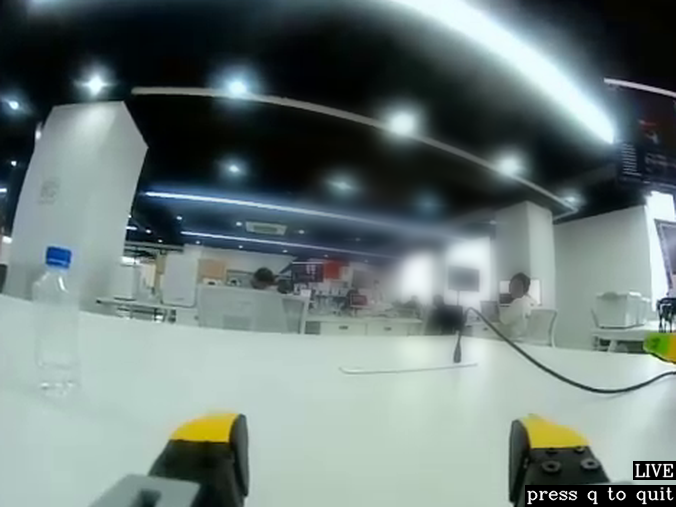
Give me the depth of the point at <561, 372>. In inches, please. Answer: 17.7
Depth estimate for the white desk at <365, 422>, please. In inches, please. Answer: 11.0
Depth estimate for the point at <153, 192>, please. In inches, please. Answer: 193.3
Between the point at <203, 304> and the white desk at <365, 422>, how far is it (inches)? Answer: 37.4
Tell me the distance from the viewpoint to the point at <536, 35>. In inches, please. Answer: 58.6
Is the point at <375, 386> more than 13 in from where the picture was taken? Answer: yes
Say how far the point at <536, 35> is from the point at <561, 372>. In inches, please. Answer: 95.1
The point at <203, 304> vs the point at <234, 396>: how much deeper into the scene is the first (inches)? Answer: 29.0
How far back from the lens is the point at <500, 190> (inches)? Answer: 165.6
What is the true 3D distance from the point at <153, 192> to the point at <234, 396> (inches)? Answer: 230.1
